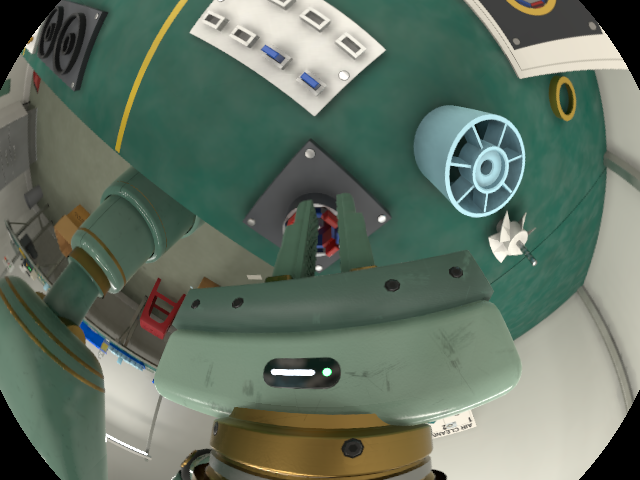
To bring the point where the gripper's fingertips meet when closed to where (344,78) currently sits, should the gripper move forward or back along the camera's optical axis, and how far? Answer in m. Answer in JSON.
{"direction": "back", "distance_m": 0.019}

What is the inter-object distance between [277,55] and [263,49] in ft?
0.04

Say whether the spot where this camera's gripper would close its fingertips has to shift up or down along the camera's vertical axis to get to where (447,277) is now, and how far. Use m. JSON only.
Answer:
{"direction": "down", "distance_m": 0.033}

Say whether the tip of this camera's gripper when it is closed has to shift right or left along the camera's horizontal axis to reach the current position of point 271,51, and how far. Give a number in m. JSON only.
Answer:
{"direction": "left", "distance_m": 0.038}

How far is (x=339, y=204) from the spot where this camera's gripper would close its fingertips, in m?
0.02

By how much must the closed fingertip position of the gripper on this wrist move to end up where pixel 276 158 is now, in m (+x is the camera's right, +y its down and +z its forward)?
(-0.046, -0.054, 0.035)

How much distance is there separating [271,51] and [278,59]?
11 millimetres

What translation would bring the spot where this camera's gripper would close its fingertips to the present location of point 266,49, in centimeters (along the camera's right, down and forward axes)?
(-4.1, -10.6, -5.2)

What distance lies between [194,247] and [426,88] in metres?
1.56

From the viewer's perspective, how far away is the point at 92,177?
943 millimetres

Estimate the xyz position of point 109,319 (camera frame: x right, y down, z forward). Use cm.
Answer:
(-263.2, 99.4, 158.7)

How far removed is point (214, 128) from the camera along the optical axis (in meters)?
0.17

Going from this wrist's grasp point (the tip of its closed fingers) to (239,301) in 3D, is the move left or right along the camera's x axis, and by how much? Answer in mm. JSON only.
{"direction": "left", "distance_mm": 32}

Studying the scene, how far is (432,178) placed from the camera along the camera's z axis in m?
0.15

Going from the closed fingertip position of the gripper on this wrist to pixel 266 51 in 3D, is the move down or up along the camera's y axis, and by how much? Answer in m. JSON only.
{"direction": "up", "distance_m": 0.105}

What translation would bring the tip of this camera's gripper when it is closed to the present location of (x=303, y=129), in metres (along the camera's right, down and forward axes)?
(-0.020, -0.074, 0.018)

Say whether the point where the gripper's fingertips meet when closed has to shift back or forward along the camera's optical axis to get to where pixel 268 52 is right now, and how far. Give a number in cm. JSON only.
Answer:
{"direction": "back", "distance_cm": 5.0}

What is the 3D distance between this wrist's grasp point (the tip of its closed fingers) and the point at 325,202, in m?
0.03

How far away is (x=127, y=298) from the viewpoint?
192.9cm

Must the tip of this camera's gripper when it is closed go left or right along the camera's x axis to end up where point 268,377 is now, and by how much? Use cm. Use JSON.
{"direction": "left", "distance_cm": 1.8}
